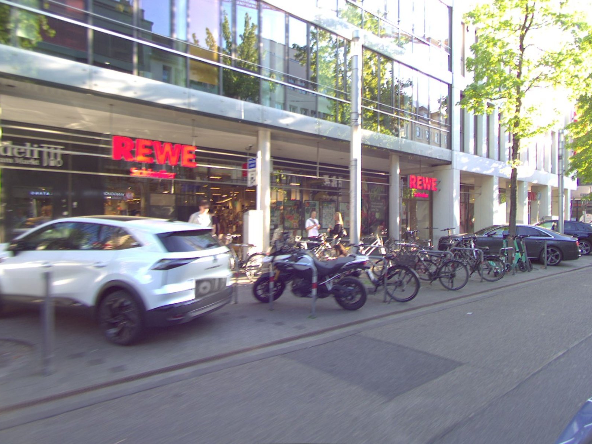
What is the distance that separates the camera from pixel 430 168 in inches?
697

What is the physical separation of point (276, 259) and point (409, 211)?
15639mm

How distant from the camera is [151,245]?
485cm

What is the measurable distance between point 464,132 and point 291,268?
14954mm

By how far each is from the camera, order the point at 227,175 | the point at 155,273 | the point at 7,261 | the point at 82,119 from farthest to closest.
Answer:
the point at 227,175, the point at 82,119, the point at 7,261, the point at 155,273

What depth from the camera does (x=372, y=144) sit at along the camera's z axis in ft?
44.2

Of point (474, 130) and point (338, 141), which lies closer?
point (338, 141)

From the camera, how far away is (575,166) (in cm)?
2289

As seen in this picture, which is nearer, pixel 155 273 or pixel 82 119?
pixel 155 273

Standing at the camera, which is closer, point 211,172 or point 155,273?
point 155,273

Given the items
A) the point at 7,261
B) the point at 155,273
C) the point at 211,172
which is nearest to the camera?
the point at 155,273

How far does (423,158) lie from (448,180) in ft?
4.89

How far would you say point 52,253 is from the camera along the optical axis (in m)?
5.25

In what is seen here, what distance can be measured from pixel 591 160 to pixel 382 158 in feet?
48.6

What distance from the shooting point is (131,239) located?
16.4 feet

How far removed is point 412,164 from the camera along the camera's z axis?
17.3m

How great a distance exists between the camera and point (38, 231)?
5.61 meters

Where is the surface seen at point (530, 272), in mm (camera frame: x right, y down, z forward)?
(7319, 1531, 11314)

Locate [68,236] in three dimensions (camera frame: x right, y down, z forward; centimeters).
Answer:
(-315, 19, 517)

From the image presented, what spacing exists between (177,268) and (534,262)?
537 inches

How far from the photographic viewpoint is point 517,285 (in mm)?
9146

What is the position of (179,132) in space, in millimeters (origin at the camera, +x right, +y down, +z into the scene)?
(-3539, -2621, 11236)

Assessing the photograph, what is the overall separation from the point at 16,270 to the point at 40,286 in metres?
0.53
